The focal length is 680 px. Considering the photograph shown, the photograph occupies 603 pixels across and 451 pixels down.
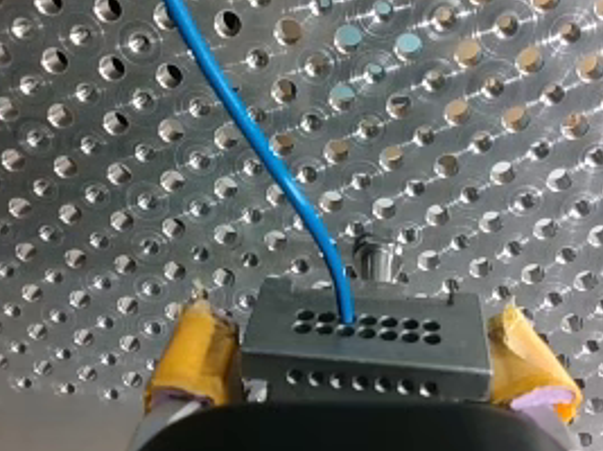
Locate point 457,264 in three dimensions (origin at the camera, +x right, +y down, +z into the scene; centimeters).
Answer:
(6.1, 1.5, 26.1)

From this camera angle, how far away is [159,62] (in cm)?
23.9

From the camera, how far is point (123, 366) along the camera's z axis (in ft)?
1.01

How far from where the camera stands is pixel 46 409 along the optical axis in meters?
0.33

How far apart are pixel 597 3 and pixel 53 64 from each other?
0.600 feet

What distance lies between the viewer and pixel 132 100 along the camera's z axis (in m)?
0.25

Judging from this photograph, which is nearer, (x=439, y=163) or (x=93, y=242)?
(x=439, y=163)

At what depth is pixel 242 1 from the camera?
8.86 inches

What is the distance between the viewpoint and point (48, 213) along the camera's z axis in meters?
0.27

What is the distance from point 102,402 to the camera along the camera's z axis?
0.32 metres

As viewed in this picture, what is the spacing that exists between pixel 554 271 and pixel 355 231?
7.8 centimetres

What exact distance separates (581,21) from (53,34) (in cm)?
17.5

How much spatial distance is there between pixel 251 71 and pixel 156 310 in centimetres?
11.3

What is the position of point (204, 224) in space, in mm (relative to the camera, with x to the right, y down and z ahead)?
(-38, 0, 267)

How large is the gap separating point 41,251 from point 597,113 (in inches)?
8.59

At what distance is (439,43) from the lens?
0.22 meters

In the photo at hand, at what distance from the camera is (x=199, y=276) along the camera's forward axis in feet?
0.92

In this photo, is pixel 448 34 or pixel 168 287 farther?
pixel 168 287

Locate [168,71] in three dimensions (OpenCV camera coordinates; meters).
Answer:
(-0.046, -0.054, 0.241)

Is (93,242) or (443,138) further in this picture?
(93,242)

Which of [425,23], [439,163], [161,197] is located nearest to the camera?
[425,23]

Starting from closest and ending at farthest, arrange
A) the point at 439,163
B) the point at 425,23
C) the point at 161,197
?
the point at 425,23 → the point at 439,163 → the point at 161,197

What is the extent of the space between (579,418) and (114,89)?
0.23 metres
